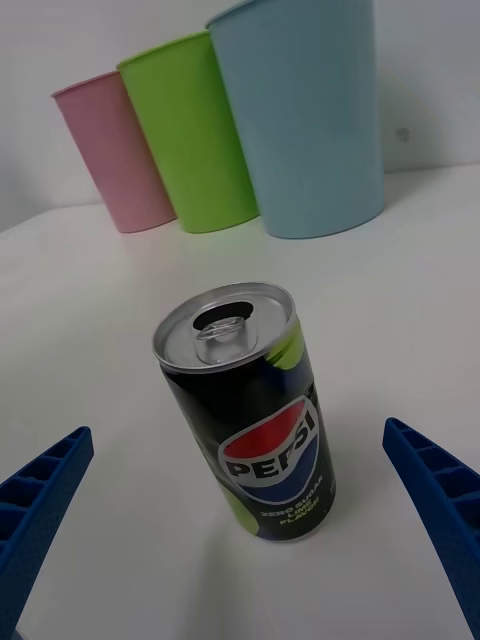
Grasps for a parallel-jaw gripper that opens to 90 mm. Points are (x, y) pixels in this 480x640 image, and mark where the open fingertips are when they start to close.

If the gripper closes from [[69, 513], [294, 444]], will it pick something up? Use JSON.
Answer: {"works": false, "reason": "slips"}

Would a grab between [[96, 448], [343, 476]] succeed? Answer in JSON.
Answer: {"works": false, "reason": "slips"}

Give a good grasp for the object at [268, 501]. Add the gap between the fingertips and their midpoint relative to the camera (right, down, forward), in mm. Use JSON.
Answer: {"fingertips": [[152, 415], [333, 350]], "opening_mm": 75, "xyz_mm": [3, 23, 154]}

